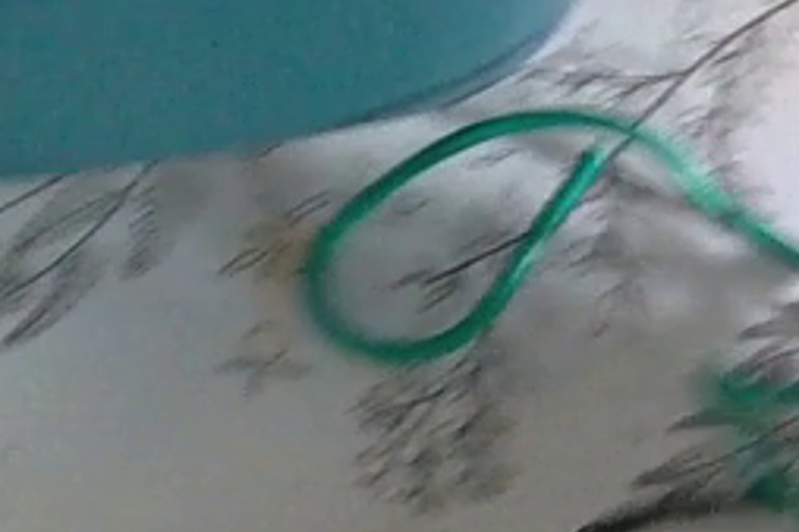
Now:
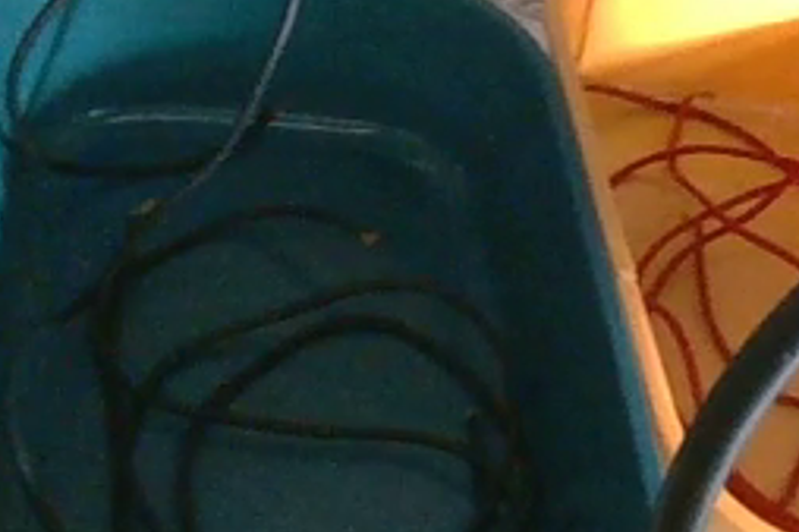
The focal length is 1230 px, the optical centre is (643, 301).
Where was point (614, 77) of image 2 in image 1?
out of view
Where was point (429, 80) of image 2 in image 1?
out of view
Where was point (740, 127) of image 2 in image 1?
out of view
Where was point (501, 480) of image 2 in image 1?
out of view
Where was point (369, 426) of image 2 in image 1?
out of view
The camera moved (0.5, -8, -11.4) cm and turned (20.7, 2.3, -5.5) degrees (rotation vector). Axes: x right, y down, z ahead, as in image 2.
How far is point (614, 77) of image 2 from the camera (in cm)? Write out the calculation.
Same point in image 1: out of view, so can't triangulate
Depth ≈ 46.6 cm
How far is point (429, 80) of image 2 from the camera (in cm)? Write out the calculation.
Same point in image 1: out of view, so can't triangulate
Depth ≈ 40.1 cm
